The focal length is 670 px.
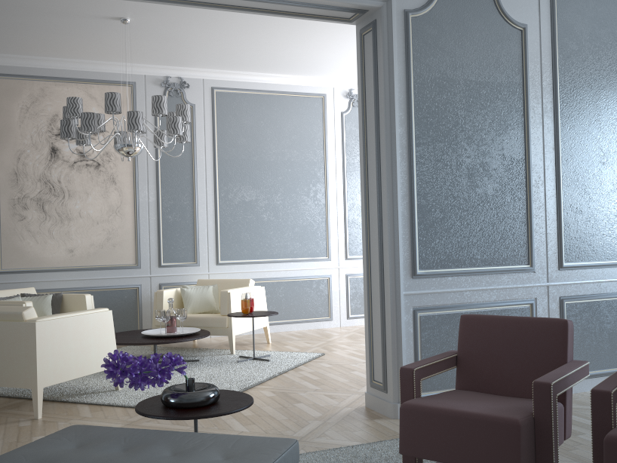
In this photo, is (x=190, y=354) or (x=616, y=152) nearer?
(x=616, y=152)

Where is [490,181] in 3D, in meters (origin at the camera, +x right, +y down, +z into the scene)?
(1.03, -0.28, 3.79)

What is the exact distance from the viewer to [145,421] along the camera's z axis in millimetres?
3621

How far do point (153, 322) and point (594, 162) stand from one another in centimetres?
391

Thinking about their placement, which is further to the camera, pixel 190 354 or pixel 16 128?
pixel 16 128

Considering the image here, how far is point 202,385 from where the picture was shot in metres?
2.40

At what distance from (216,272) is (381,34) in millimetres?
3862

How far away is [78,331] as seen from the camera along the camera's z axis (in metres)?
4.10

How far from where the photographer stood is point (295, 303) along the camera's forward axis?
721cm

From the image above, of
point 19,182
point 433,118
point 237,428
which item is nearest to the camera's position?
point 237,428

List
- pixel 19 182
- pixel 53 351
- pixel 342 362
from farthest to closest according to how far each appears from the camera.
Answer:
pixel 19 182, pixel 342 362, pixel 53 351

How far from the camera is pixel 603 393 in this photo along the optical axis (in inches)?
80.8

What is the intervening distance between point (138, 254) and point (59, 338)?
8.78 feet

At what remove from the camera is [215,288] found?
251 inches

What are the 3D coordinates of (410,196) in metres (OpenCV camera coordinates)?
(0.55, -0.19, 3.58)

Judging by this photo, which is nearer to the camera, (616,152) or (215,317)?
(616,152)

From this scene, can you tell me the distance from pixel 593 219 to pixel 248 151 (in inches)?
153

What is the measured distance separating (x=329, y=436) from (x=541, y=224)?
177cm

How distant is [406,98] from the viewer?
11.8ft

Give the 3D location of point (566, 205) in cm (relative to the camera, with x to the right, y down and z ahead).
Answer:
(154, -16, 399)

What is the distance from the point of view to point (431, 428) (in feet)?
7.59

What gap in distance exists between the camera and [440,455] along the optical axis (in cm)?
228

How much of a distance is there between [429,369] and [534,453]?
0.52 m
